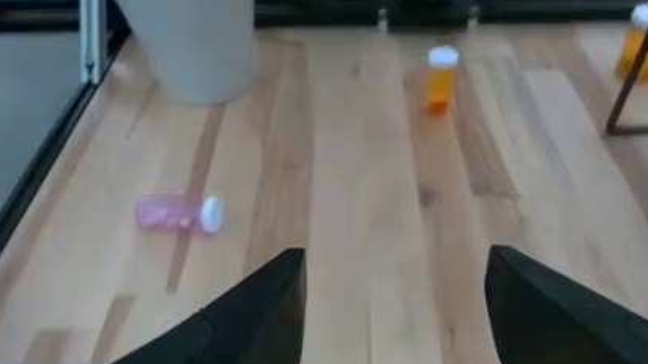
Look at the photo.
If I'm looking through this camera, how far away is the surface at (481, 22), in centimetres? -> It's about 61.2 cm away.
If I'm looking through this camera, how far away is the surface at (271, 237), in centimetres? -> It's about 39.4 cm away.
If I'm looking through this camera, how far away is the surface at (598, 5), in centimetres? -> It's about 60.3 cm away.
